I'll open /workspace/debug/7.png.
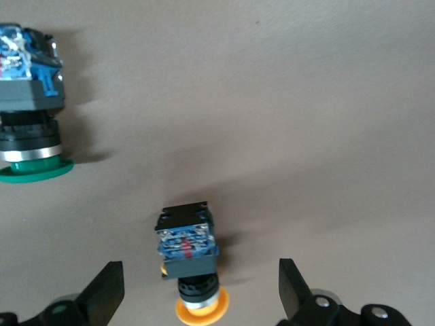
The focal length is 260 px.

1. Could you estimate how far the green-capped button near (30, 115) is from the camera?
~13.9 centimetres
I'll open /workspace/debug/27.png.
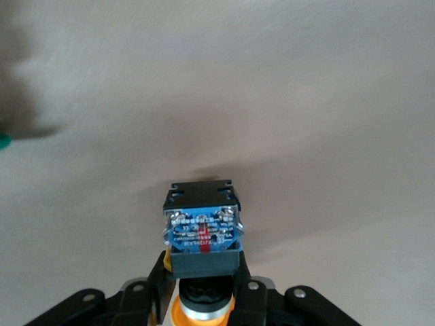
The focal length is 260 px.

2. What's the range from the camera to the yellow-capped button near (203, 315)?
~12.4 centimetres
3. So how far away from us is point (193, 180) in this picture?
~15.6 centimetres
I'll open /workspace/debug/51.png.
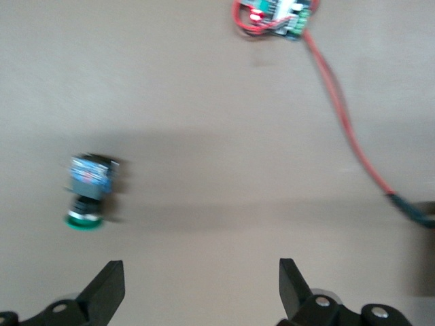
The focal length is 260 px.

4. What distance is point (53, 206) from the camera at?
~31.1 centimetres
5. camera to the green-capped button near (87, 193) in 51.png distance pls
~27.4 centimetres
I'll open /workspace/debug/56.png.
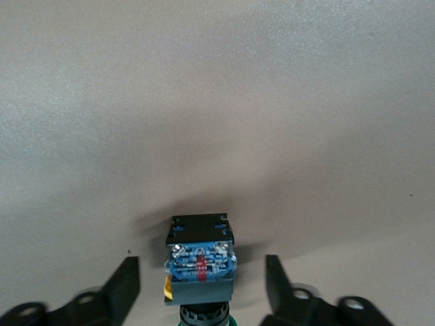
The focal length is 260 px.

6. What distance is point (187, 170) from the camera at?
~14.4 centimetres
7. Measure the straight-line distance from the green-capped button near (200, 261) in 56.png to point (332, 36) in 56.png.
~12.9 centimetres
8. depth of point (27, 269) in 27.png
~17.1 centimetres
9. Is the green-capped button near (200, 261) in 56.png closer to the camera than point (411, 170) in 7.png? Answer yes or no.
yes
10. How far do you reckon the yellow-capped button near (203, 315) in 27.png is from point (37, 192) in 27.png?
~11.6 centimetres
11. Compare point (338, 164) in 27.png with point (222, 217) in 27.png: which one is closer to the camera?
point (222, 217) in 27.png
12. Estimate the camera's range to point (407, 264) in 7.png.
~20.9 centimetres
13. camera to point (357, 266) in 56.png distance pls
~17.4 centimetres
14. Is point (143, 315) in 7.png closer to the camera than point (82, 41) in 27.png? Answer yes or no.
no
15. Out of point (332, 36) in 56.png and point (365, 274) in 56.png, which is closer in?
point (332, 36) in 56.png
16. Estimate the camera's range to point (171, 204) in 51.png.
~30.1 centimetres
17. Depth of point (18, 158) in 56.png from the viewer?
~13.5 centimetres
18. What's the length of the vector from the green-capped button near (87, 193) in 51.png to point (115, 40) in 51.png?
~15.9 centimetres
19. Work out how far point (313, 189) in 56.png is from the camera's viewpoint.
~15.3 centimetres
